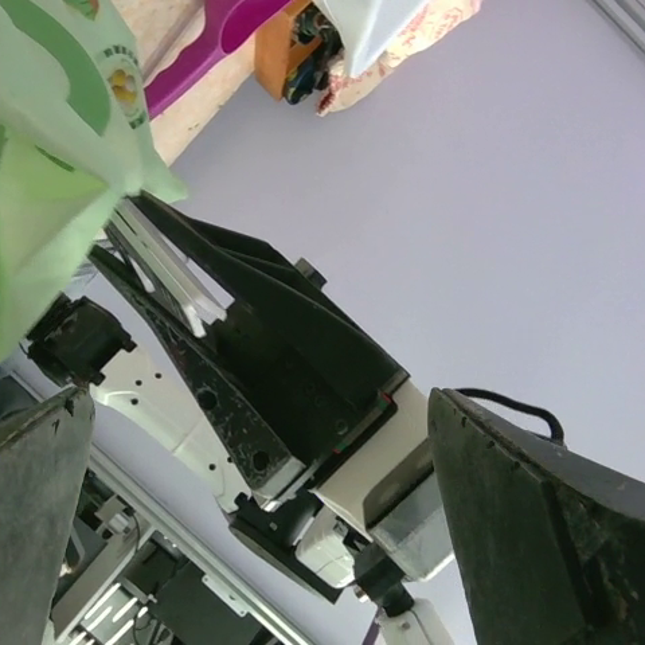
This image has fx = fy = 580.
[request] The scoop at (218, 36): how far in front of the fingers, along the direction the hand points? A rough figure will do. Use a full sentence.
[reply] Counting only the direction the gripper points, the scoop at (218, 36) is ahead of the jaw tips by 0.41 metres.
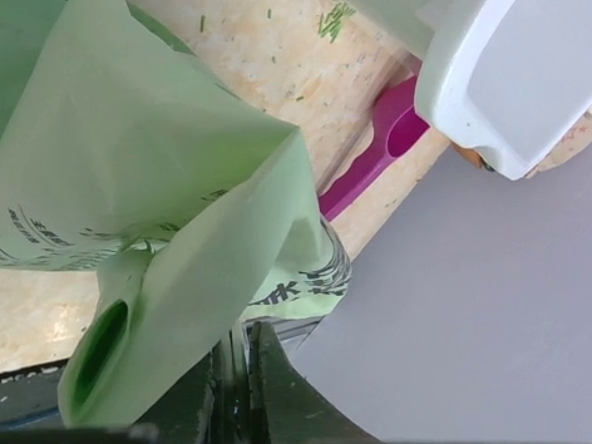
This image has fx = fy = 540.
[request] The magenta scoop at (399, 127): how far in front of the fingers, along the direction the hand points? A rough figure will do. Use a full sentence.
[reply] Counting only the direction the gripper points, the magenta scoop at (399, 127) is ahead of the jaw tips by 0.33 metres.
